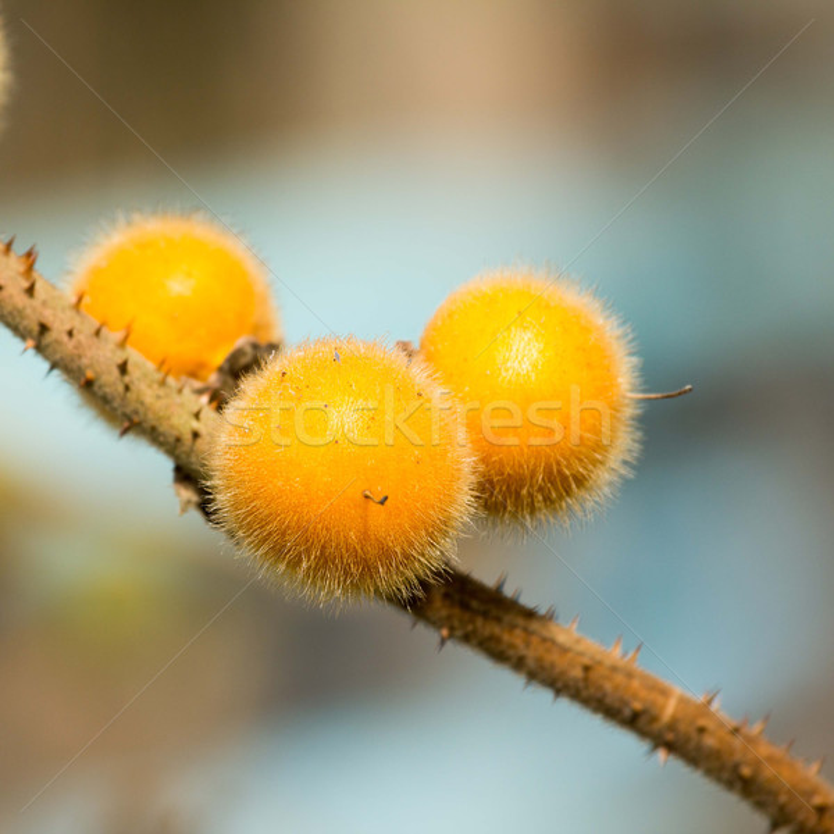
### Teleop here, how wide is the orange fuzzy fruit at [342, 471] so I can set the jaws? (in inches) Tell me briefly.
Roughly 1.0 in.

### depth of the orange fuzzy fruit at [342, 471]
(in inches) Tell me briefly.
About 5.1 in from the camera.

